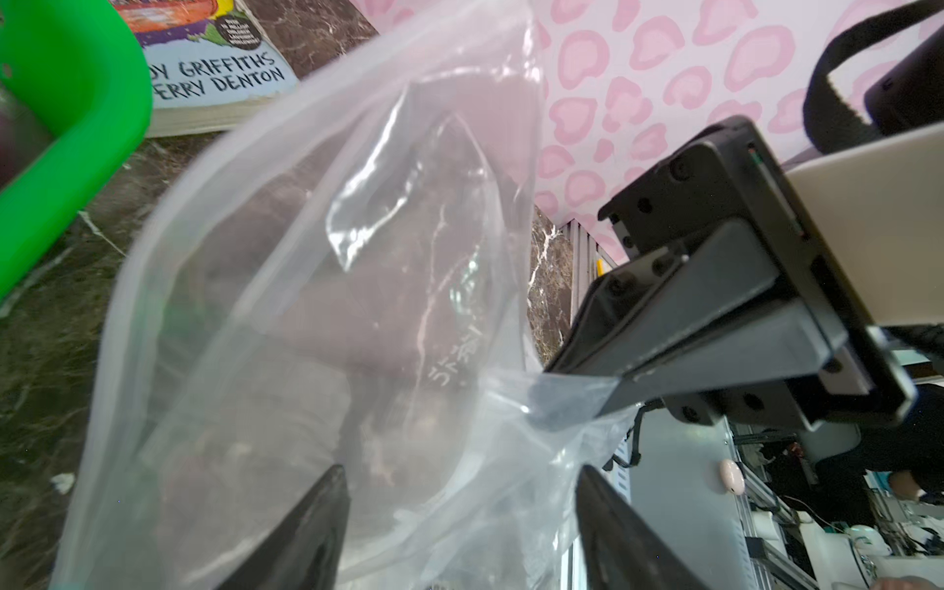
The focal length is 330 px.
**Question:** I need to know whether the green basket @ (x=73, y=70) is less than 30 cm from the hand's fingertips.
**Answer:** yes

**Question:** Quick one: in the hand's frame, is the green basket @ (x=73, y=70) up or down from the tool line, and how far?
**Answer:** 10.6 cm up

